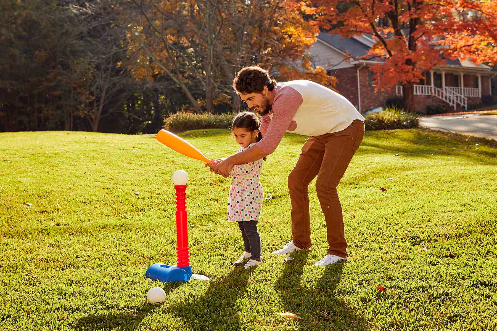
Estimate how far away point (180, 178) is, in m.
3.436
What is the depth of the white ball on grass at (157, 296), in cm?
325.2
